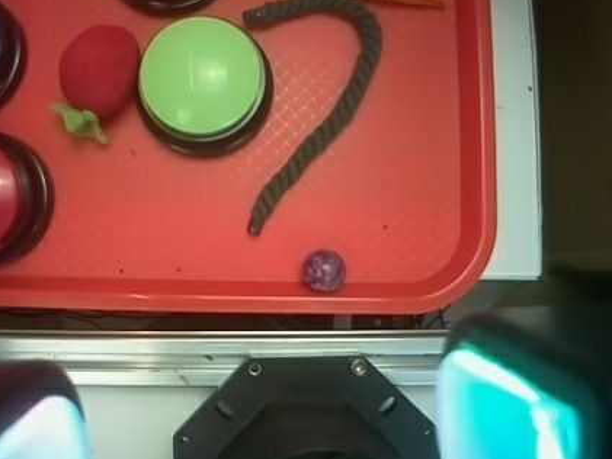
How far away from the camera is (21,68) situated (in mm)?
294

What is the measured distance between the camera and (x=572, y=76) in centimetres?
36.3

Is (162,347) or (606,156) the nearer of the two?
(162,347)

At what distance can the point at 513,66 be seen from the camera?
0.341 m

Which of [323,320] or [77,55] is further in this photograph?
[323,320]

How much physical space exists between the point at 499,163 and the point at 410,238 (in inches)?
3.28

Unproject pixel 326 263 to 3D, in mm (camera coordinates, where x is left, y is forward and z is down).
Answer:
(-13, 298, 21)

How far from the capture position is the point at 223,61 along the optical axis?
27.7 centimetres

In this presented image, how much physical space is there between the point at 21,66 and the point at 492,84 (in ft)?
1.019

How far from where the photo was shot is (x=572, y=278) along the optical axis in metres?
0.403

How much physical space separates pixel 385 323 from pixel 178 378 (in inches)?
5.37

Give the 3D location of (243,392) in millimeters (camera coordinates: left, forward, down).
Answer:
(36, 277, 95)

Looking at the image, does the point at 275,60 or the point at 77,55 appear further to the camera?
the point at 275,60

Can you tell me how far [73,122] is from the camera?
278 millimetres

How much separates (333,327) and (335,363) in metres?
0.033

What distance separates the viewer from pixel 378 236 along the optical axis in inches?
12.59

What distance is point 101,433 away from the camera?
0.290 metres

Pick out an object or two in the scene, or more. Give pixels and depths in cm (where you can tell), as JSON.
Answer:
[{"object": "dark green twisted rope", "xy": [348, 103]}, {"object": "pale green dome button", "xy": [202, 79], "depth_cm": 27.5}, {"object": "red tray", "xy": [433, 199], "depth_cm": 32.5}]
